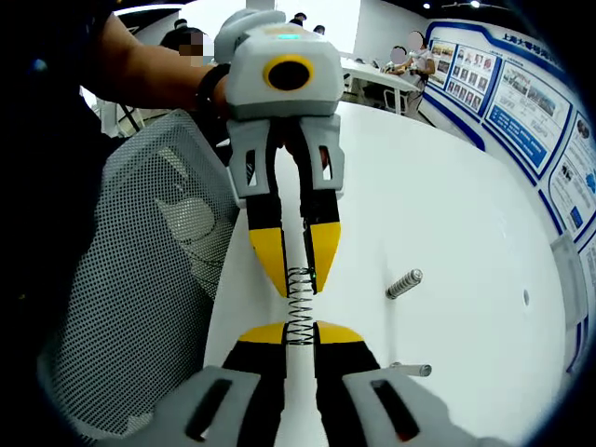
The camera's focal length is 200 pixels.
Work out how far the spot at [318, 260] is from the camera's viewpoint. Measure in millimeters.

129mm.

How far does the spot at [336, 254] lie from the point of view of this shot? Measure in millimeters.

231mm.

If I'm looking through this camera, how far away is the spot at [310, 347]? Measure in millimeters.

168mm.

Okay, the spot at [160, 256] versus the spot at [176, 215]: which one's closer to the camera?

The spot at [160, 256].

